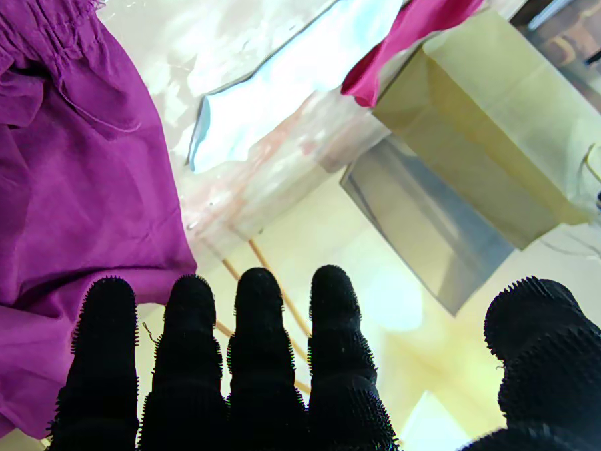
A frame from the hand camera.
Operator: Can you tell how far the surface at x=278, y=27 is from the camera?
(A) 193 millimetres
(B) 402 millimetres
Robot: (A)
Operator: Can you tell how far the light blue sock at pixel x=288, y=77 is from the camera?
(A) 113 millimetres
(B) 245 millimetres
(C) 52 millimetres
(D) 530 millimetres
Robot: (B)
Operator: Can you tell how far the bag at pixel x=487, y=124 is from the camera?
(A) 251 millimetres
(B) 759 millimetres
(C) 436 millimetres
Robot: (C)
Operator: Can you tell how far the surface at x=582, y=67 is from the camera?
(A) 1608 millimetres
(B) 844 millimetres
Robot: (A)
Operator: Can you tell how far the surface at x=573, y=216 is from the camera?
(A) 669 millimetres
(B) 437 millimetres
Robot: (B)
Operator: Can you tell how far the surface at x=496, y=288 is from the camera?
(A) 849 millimetres
(B) 508 millimetres
Robot: (A)
